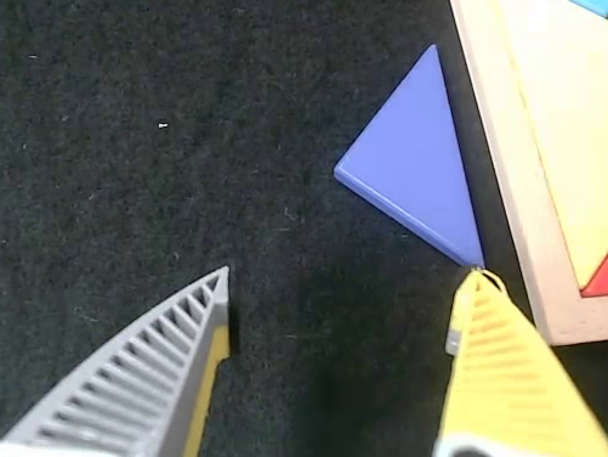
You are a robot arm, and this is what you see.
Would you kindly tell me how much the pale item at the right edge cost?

I'm sorry, but I can't tell its price from the photo.

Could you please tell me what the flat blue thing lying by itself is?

A triangular puzzle piece

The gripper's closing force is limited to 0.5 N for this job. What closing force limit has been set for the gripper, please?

0.5 N

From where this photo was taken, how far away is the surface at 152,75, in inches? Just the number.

6.7

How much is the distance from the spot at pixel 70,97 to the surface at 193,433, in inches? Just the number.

4.7

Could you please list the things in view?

Blue triangle, wooden tray with coloured pieces, gripper fingers, black cloth

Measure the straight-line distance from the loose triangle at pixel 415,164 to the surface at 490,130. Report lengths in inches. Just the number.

0.9

